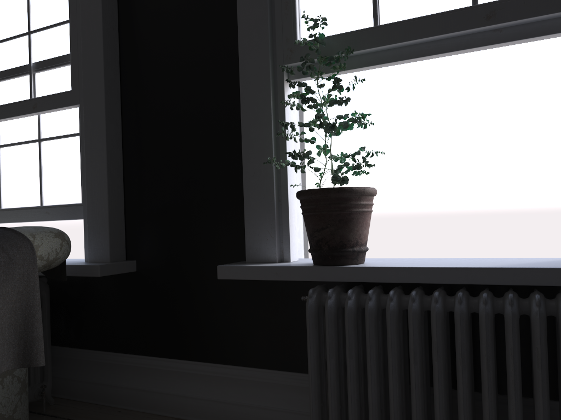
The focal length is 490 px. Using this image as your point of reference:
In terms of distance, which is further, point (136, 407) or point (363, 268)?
point (136, 407)

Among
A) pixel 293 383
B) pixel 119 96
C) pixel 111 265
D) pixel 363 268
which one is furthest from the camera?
pixel 119 96

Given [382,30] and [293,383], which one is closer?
[382,30]

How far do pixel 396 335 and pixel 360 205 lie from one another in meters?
0.57

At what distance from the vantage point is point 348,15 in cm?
231

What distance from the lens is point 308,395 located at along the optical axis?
2483 millimetres

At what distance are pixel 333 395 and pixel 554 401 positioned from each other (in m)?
0.91

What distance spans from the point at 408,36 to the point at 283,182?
0.88 meters

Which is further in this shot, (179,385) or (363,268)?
(179,385)

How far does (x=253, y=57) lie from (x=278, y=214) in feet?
2.66

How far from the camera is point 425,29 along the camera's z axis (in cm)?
213

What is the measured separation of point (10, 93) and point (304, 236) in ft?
7.52

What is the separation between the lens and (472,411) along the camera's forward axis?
1.91m

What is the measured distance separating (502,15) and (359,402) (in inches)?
67.3

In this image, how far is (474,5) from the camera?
80.9 inches

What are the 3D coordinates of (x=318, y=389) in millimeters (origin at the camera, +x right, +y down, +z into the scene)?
(164, 733, 2090)

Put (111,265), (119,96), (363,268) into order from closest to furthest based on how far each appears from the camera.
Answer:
(363,268) < (111,265) < (119,96)

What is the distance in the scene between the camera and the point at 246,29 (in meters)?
2.49

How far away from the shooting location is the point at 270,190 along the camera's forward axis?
7.98 ft

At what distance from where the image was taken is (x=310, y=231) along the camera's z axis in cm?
219

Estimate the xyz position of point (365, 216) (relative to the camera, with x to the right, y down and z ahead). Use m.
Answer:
(0.38, -0.02, 2.15)

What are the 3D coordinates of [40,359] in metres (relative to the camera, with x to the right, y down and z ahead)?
(-0.97, 0.56, 1.96)

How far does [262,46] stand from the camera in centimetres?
245
